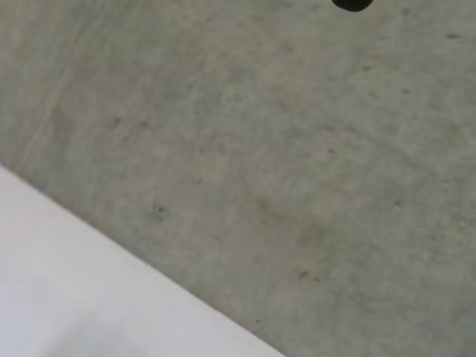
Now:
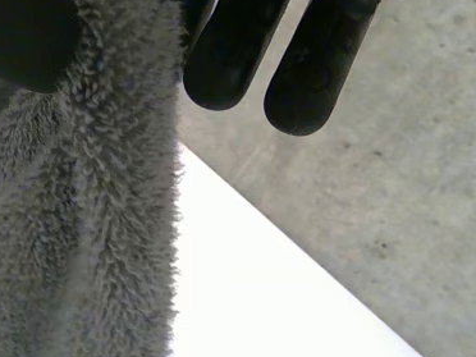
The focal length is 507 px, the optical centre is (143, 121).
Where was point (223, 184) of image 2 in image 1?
[5, 176]
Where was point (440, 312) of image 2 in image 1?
[213, 260]
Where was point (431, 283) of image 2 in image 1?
[203, 235]
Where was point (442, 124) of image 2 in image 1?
[193, 90]
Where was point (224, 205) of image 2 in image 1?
[6, 198]
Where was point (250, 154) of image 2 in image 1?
[30, 140]
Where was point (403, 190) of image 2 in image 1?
[170, 155]
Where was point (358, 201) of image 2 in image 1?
[134, 171]
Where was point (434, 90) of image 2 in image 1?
[184, 59]
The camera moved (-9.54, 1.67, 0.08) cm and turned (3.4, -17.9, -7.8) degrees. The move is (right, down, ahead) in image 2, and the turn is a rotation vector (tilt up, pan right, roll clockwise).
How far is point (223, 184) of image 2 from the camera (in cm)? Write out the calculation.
Match in image 1: (5, 176)
Lens distortion: small
Without the rotation = (5, 176) rotated by (-3.4, 17.9, 7.8) degrees = (158, 196)
Shift in x = 158 − 223 = -65 px
Pixels from centre = 158 − 143 = 15 px
Depth = (focal length × move right − pixels from centre × move ahead) / shift = (507 × (-9.54) − 15 × 0.08) / (-65) = (-4836.78 − 1.2) / (-65) = -4837.98 / (-65) = 74.4 cm
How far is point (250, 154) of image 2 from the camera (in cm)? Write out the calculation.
Match in image 1: (30, 140)
Lens distortion: small
Without the rotation = (30, 140) rotated by (-3.4, 17.9, 7.8) degrees = (186, 165)
Shift in x = 186 − 250 = -64 px
Pixels from centre = 186 − 143 = 43 px
Depth = (focal length × move right − pixels from centre × move ahead) / shift = (507 × (-9.54) − 43 × 0.08) / (-64) = (-4836.78 − 3.44) / (-64) = -4840.22 / (-64) = 75.6 cm
